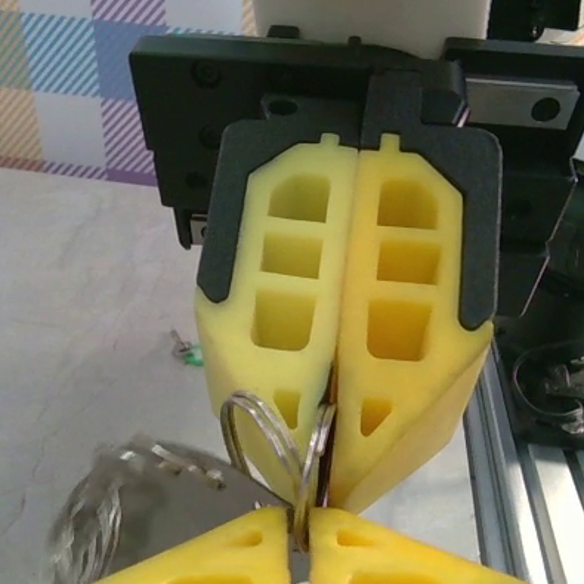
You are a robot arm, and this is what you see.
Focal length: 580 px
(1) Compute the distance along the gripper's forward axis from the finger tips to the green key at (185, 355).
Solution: 29.1 cm
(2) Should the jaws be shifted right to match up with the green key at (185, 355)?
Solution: no
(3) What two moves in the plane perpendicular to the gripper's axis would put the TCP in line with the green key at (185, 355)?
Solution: 7.7 cm left and 12.8 cm down
